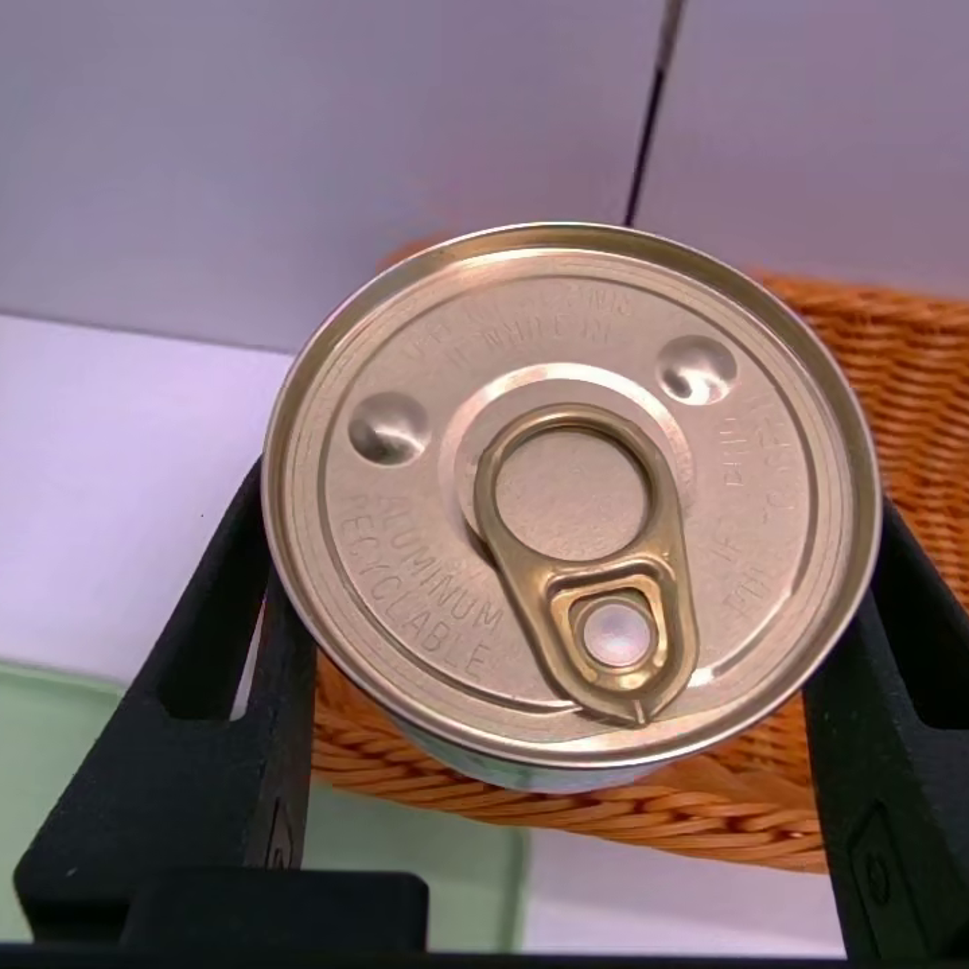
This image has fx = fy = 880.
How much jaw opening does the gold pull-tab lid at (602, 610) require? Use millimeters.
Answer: 20
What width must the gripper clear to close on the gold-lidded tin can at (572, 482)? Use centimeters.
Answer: 6.8
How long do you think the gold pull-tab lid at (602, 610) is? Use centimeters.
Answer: 3.5
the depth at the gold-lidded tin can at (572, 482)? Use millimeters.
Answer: 96
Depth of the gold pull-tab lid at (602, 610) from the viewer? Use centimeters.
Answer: 8.9
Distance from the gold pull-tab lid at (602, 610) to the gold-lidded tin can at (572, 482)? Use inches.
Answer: 0.6
